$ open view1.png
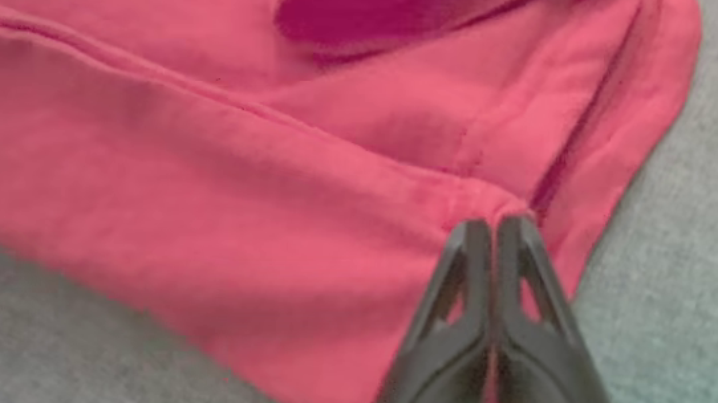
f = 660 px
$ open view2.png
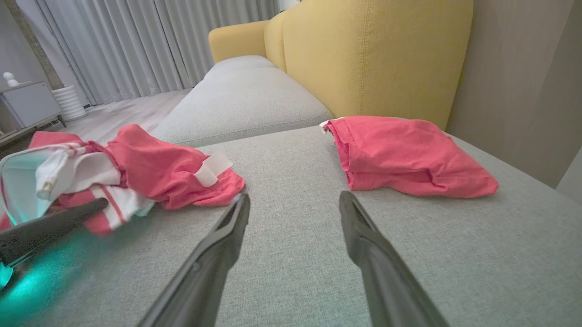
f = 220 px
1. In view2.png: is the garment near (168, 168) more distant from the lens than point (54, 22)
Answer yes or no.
No.
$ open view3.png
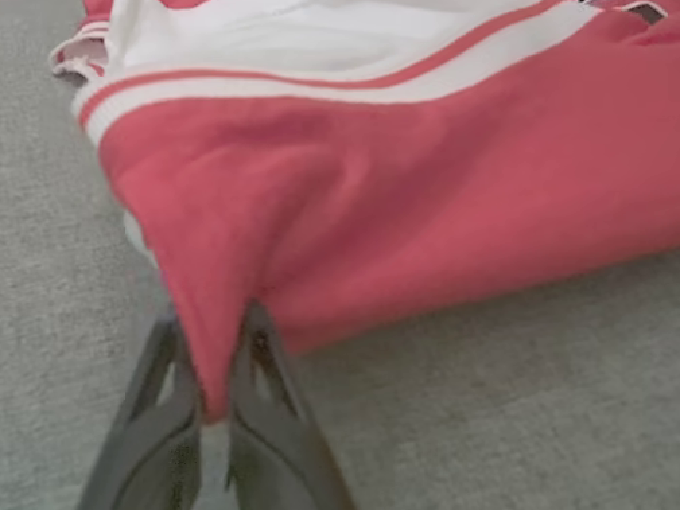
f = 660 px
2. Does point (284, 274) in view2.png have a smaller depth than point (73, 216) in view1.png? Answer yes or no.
No.
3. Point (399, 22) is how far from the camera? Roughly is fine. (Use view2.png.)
471 mm.
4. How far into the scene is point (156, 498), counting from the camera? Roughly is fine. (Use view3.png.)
66 mm.
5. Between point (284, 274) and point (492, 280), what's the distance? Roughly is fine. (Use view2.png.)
155 mm.
